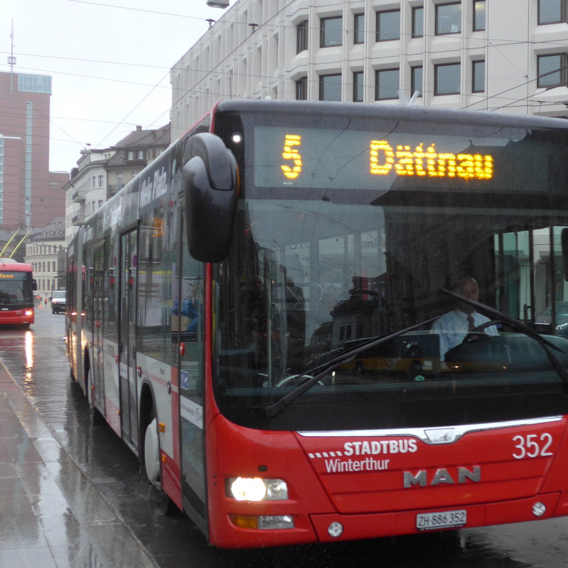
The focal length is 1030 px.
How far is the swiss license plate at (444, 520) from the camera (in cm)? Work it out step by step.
Edges: (415, 523), (466, 518)
Real size: about 28.7 cm
Size in pixels = sqrt((466 - 415)^2 + (523 - 518)^2) = 51 px
Distance from the camera = focal length * real size / size in pixels = 1030 * 28.7 / 51 = 579.6 cm
